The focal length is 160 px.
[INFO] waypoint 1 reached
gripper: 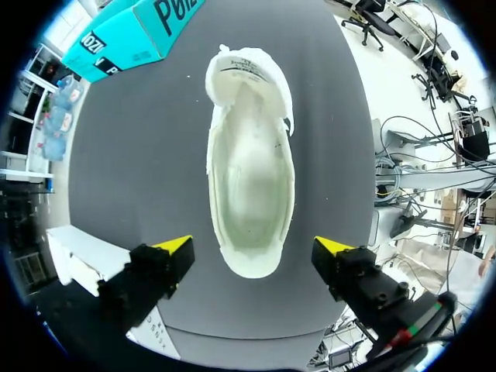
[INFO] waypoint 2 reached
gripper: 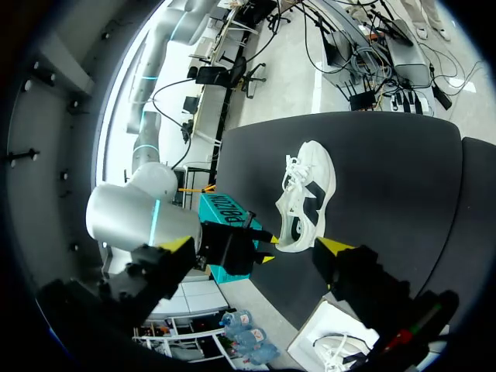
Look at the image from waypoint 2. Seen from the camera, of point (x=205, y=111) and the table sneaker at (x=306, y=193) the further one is point (x=205, y=111).
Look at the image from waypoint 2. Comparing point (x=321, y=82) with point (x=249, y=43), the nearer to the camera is point (x=321, y=82).
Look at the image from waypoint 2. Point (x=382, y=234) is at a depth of 24.8 cm.
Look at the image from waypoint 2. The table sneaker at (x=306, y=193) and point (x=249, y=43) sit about 402.6 cm from each other.
